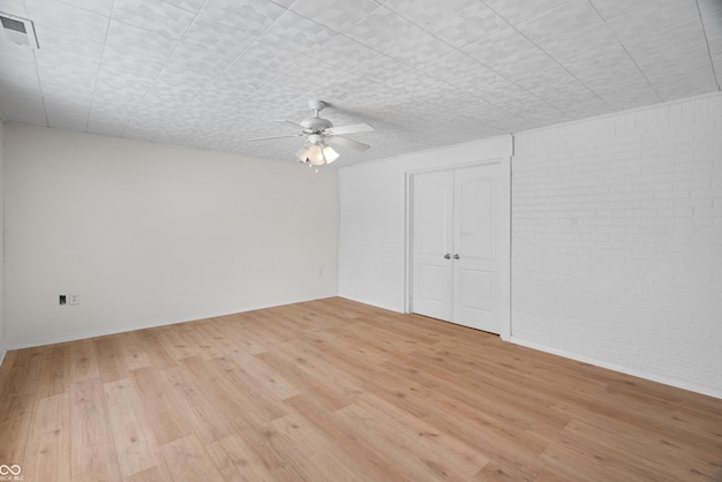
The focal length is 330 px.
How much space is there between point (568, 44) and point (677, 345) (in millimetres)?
2755

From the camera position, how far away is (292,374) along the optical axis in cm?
310

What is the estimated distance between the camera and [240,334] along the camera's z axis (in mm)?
4188

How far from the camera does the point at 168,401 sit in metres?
2.59

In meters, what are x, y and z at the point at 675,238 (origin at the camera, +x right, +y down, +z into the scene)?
(2.78, -0.03, 2.92)

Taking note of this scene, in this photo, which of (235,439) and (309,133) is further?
(309,133)

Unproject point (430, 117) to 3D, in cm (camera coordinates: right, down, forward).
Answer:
(73, -129, 341)

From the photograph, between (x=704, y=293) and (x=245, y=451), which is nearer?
(x=245, y=451)

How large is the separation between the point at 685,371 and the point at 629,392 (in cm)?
57

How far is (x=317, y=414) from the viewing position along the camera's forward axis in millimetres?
2440

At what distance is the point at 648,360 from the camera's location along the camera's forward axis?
10.0 feet

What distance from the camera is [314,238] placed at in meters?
6.16

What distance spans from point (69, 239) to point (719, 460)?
6.13 m

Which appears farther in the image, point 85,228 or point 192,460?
point 85,228

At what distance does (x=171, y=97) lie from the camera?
2.90 metres

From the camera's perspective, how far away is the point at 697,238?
282cm

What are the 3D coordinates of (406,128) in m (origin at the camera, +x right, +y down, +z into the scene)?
(0.53, -1.31, 3.81)

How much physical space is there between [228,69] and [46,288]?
354 centimetres

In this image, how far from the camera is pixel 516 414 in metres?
2.46

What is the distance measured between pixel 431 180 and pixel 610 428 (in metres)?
3.59

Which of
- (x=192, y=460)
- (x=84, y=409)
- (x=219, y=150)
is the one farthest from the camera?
(x=219, y=150)

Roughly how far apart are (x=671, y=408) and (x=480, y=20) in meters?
3.17

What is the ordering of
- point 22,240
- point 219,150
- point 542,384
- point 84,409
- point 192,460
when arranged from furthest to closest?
point 219,150, point 22,240, point 542,384, point 84,409, point 192,460
